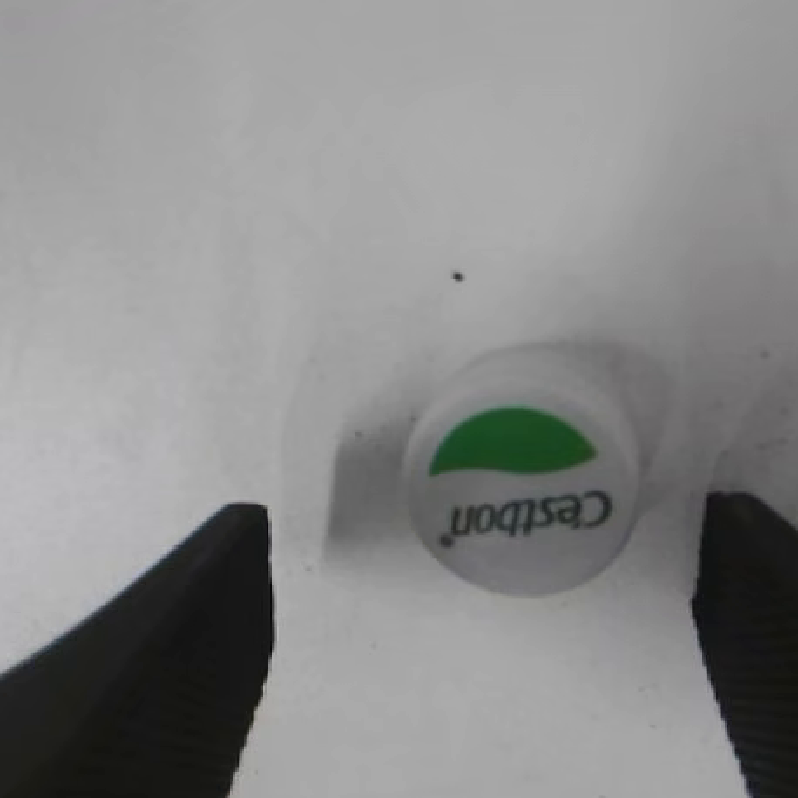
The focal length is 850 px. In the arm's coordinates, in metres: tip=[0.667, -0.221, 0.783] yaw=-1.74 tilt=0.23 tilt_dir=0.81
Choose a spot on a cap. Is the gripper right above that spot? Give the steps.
Cap: pixel (525, 467)
Going straight down, the gripper lands at: (490, 565)
Error right in the picture: about 0.006 m
Error up in the picture: about 0.017 m
Picture right, in the arm's axes = (cos(yaw), sin(yaw)) = (cos(-1.74), sin(-1.74)) = (-0.168, -0.986)
Picture up, in the arm's axes = (-sin(yaw), cos(yaw)) = (0.986, -0.168)
Move = error right * picture right + error up * picture up = 0.006 * (-0.168, -0.986) + 0.017 * (0.986, -0.168) = (0.016, -0.009) m
Target = tip + move = (0.667, -0.221) + (0.016, -0.009) = (0.683, -0.230) m
Distance to move = sqrt(0.016^2 + (-0.009)^2) = 0.018 m
Lined up (within 0.02 m)? 0.018 < 0.02, so yes
